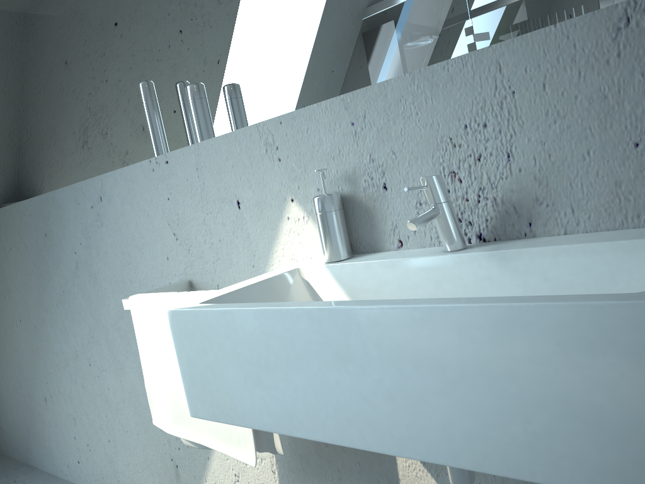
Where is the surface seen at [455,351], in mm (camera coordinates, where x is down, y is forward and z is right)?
(126, 638, 152)

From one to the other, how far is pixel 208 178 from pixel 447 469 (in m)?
0.91

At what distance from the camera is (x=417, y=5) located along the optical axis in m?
1.13

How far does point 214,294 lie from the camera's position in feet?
3.48

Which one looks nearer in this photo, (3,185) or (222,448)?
(222,448)

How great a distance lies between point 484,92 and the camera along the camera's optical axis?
3.15 ft

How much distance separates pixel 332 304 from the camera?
757mm

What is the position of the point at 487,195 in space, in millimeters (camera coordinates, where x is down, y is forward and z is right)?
(-82, 995, 295)

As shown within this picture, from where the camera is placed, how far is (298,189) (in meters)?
1.27

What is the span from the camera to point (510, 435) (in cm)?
62

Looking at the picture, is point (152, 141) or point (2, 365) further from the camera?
point (2, 365)

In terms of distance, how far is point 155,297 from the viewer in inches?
53.7

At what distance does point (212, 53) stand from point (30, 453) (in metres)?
2.23

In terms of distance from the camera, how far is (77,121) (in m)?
2.04

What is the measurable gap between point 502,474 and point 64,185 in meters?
2.04

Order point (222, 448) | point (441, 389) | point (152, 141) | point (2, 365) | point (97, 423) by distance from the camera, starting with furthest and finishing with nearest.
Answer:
point (2, 365)
point (97, 423)
point (152, 141)
point (222, 448)
point (441, 389)

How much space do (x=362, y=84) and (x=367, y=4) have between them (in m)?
0.16

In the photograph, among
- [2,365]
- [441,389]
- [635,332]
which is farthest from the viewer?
[2,365]

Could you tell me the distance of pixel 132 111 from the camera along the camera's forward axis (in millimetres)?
1814

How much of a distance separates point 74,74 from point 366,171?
53.6 inches

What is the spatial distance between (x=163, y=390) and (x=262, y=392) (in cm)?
65

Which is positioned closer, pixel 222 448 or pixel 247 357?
pixel 247 357

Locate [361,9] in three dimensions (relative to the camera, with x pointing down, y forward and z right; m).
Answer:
(-0.50, 1.21, 0.09)
